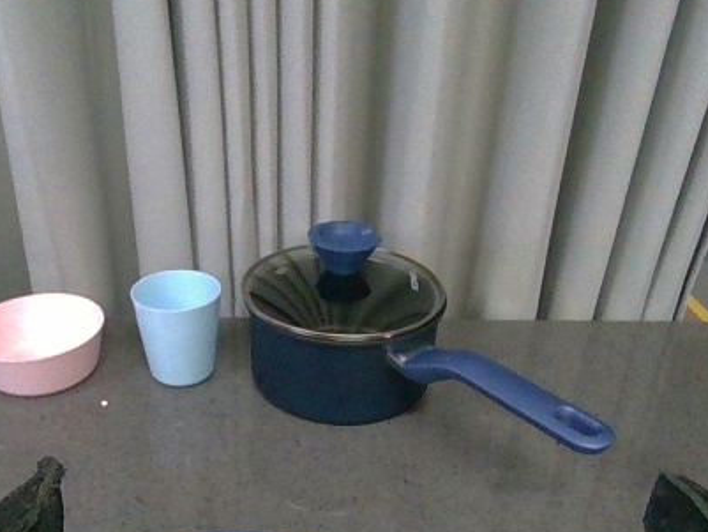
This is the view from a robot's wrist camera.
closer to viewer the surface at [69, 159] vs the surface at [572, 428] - The surface at [572, 428].
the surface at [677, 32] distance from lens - 64 cm.
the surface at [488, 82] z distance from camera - 68 cm.
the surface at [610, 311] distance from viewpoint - 77 cm.
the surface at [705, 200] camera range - 71 cm.
